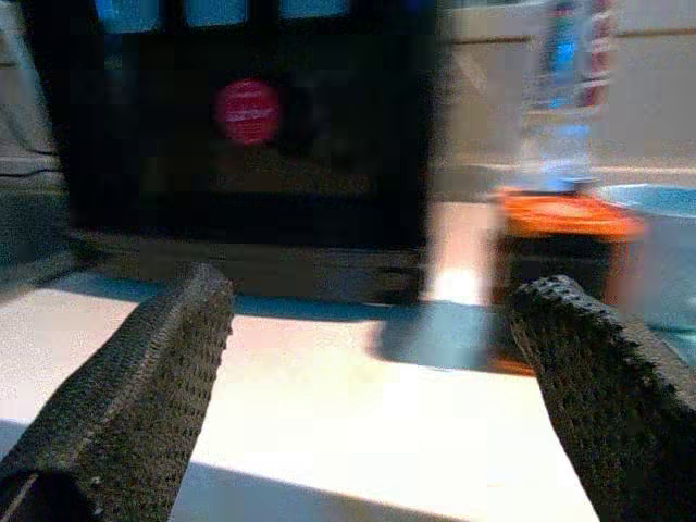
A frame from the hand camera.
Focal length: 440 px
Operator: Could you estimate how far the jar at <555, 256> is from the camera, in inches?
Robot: Its depth is about 7.9 in.
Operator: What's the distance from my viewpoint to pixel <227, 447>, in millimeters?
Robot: Close to 184 mm.
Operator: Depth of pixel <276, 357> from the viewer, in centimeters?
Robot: It's about 24.6 cm away.
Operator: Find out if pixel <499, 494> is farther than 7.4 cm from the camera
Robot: yes
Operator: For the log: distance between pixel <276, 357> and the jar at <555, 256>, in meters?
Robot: Close to 0.153 m.
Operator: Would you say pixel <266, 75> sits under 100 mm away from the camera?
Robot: no
